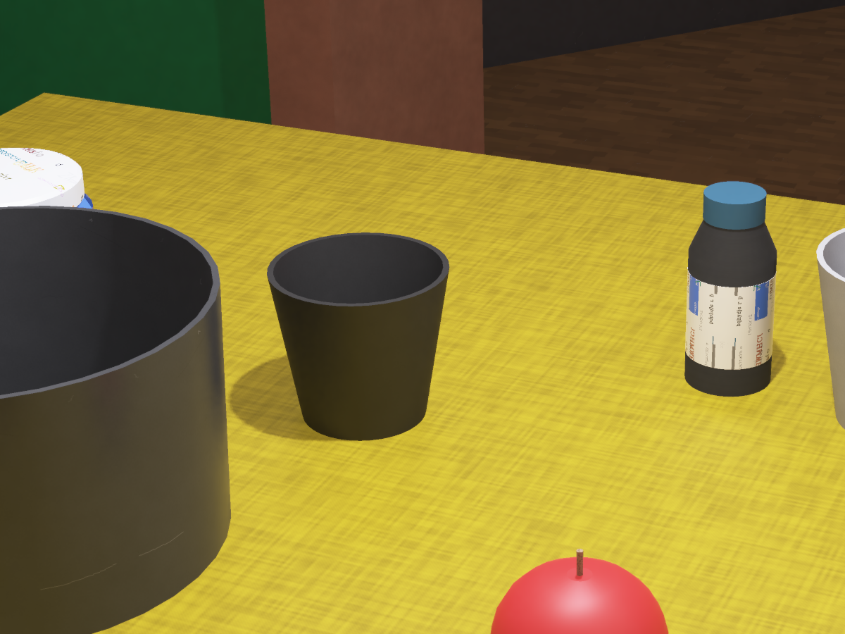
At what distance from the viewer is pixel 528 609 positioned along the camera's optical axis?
29.31 inches

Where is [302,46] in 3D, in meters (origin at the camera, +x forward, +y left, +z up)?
(2.406, 0.141, 0.318)

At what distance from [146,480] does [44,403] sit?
63 millimetres

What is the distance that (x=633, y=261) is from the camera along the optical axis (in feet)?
3.81

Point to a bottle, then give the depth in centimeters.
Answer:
(731, 294), 98.6 centimeters

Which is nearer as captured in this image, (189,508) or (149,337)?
(189,508)

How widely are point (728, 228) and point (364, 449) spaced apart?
8.00 inches

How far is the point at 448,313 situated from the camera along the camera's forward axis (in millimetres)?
1105

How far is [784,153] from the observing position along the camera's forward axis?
352.1 cm

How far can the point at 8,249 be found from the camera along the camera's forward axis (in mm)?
958

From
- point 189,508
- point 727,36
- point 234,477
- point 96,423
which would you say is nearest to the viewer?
point 96,423

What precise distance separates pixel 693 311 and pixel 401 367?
0.495 feet

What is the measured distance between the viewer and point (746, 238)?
980 millimetres

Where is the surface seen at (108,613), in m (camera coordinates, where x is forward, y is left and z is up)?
(0.835, 0.128, -0.121)

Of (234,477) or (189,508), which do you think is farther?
(234,477)

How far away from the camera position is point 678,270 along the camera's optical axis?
1.15 m

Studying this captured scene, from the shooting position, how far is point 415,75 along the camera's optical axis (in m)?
2.61

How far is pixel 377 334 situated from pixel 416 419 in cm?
6.3
